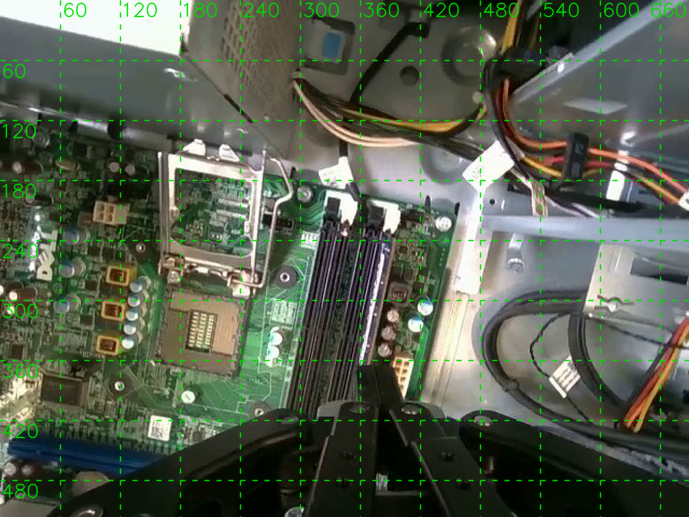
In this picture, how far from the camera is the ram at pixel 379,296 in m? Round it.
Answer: ~0.21 meters
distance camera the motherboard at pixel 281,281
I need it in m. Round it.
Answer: ~0.22 meters
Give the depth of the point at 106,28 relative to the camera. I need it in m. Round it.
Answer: ~0.07 meters
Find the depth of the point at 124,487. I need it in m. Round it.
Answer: ~0.08 meters
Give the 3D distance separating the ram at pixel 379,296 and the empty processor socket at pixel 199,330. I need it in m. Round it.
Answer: ~0.10 meters
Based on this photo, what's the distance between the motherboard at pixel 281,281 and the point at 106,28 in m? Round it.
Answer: ~0.16 meters
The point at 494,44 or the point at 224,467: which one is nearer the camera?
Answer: the point at 224,467
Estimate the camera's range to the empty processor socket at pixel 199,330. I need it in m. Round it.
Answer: ~0.22 meters
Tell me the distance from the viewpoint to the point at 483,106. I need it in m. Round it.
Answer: ~0.19 meters
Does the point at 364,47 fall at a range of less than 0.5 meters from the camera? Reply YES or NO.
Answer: YES
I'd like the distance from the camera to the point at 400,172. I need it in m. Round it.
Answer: ~0.22 meters
